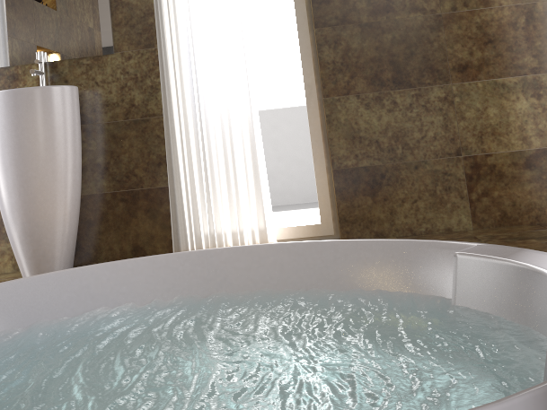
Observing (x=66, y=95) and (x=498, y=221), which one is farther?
(x=498, y=221)

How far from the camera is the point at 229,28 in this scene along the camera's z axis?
12.7ft

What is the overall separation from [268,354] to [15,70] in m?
2.72

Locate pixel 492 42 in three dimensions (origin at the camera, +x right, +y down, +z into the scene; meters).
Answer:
(1.09, -0.80, 3.87)

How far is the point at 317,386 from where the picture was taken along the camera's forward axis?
1.61 metres

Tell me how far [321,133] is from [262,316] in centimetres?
198

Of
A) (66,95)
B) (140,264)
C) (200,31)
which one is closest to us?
(140,264)

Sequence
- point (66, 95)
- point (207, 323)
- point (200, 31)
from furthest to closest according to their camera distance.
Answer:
point (200, 31), point (66, 95), point (207, 323)

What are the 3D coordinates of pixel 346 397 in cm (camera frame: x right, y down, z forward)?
(13, 34, 154)

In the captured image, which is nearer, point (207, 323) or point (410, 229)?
point (207, 323)

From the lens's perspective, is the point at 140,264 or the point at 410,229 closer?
the point at 140,264

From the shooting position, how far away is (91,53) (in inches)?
155

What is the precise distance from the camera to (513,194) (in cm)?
393

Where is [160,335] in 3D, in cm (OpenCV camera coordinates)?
(-29, 33, 210)

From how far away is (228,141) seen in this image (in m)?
3.96

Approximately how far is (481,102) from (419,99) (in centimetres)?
30

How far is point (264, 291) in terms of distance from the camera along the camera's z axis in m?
2.54

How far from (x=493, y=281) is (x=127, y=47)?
2506 millimetres

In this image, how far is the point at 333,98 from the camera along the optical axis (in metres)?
3.93

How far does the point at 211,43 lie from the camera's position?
3.88 meters

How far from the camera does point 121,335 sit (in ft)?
7.08

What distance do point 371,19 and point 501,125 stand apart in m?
0.82

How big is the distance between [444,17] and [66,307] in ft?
7.88
